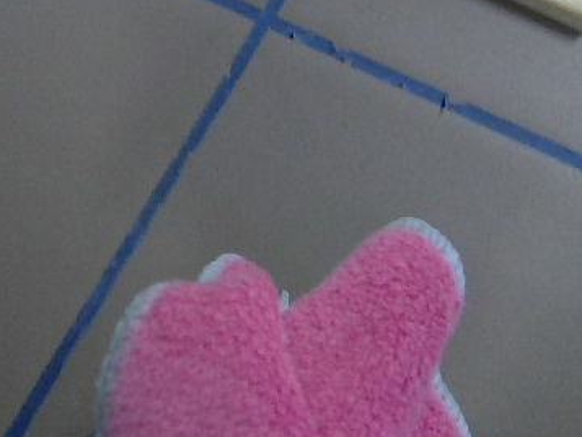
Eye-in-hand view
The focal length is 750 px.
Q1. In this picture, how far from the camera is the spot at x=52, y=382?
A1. Close to 43.7 centimeters.

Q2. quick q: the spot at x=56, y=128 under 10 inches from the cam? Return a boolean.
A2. False

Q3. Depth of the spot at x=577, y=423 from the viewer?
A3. Approximately 42.7 centimeters.

